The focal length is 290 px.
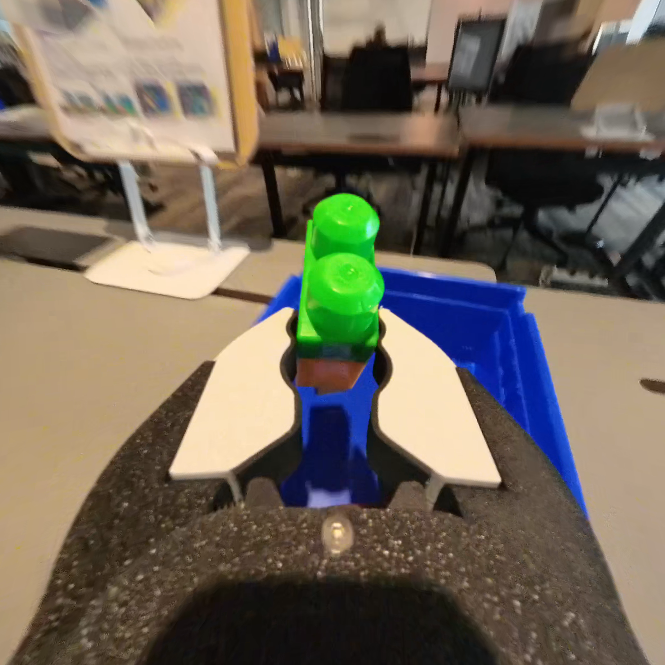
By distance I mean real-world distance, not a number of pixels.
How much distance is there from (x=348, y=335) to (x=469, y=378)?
41 mm

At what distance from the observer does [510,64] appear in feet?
5.780

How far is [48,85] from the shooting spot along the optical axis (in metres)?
0.403

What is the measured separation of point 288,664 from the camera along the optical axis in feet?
0.121

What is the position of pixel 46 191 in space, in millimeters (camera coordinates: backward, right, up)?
(-2529, -2473, 1221)

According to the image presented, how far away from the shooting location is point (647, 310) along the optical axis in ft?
1.378

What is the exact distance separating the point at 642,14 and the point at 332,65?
4228mm

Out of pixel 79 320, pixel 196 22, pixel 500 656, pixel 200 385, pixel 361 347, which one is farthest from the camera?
pixel 79 320

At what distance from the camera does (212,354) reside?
0.350m

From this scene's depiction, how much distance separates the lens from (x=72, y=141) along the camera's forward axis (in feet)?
1.433

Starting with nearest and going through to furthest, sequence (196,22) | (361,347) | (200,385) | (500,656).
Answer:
1. (500,656)
2. (200,385)
3. (361,347)
4. (196,22)

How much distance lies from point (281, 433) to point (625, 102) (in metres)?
1.849

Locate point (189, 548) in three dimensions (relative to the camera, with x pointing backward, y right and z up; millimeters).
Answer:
(-47, -23, -35)

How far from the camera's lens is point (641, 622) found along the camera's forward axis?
0.195m

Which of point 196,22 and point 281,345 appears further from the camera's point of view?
point 196,22

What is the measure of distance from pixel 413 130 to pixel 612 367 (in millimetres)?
1581

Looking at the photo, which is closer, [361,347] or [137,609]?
[137,609]

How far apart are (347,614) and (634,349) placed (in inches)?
20.01

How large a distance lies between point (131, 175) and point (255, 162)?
4.296 ft

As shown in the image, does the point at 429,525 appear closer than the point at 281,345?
Yes

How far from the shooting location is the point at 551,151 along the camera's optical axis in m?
1.241

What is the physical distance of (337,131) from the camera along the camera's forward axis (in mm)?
1530

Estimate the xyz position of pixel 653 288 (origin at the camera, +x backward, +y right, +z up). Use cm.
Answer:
(-161.3, 181.1, 24.8)
